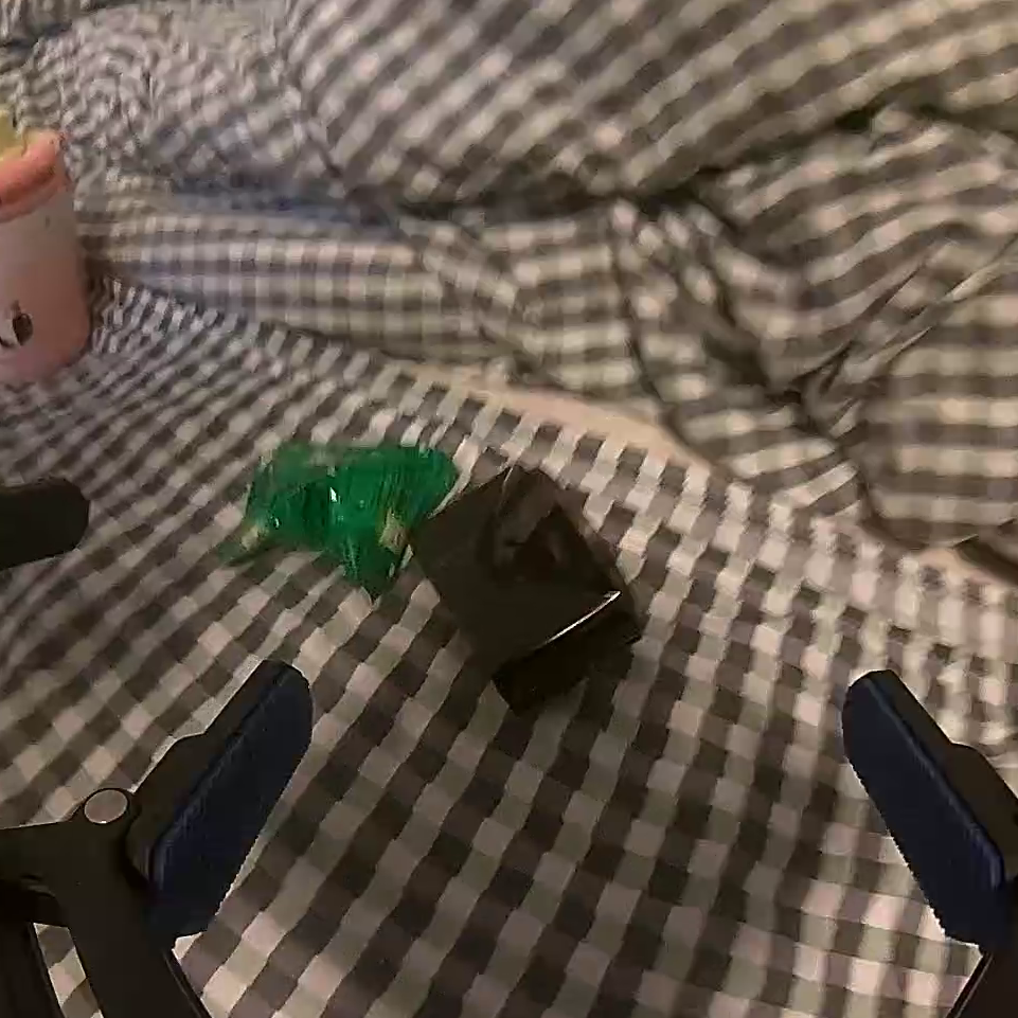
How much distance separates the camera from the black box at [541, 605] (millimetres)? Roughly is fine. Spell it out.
One hundred seventy-eight millimetres.
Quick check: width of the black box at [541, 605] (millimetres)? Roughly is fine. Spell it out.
Forty-seven millimetres.
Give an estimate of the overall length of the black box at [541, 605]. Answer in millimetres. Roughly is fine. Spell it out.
Sixty-eight millimetres.
